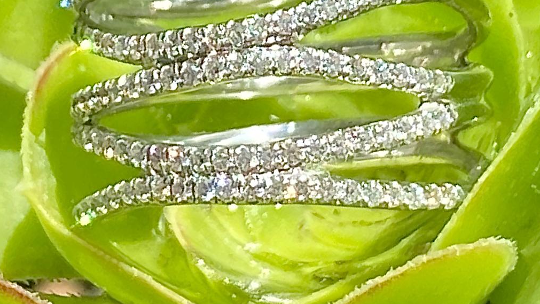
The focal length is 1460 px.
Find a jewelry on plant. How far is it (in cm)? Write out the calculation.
Pixel: (281, 66)
Opposite edges: (76, 95), (486, 69)
Size in the image = √((486 - 76)² + (95 - 69)²) = 411 px
Physical size ≈ 2.0 cm
Depth = focal length × physical size / size in the image = 1460 × 2.0 / 411 = 7.1 cm
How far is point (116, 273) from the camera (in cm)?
6.8
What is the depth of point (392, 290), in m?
0.06
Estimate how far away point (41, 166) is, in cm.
7.1
